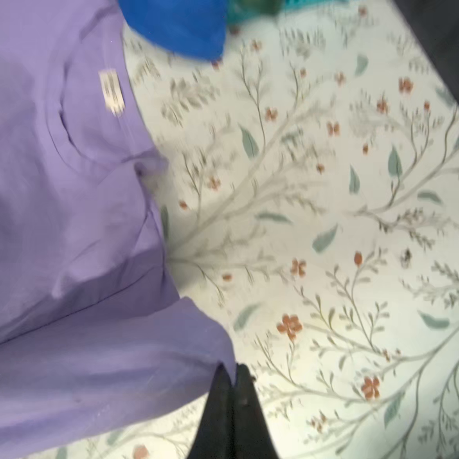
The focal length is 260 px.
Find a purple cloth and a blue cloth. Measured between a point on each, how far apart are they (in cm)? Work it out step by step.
Purple cloth: at (9, 170), depth ~ 23.7 cm
Blue cloth: at (183, 25), depth ~ 19.3 cm
Difference in the image plane ~ 18.9 cm
Depth difference = 23.7 - 19.3 = 4.4 cm
Distance = sqrt(difference in the image plane**2 + depth difference**2) = sqrt(18.9**2 + 4.4**2) = 19.4 cm
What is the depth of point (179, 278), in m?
0.223
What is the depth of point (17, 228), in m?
0.228
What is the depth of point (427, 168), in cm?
25.3
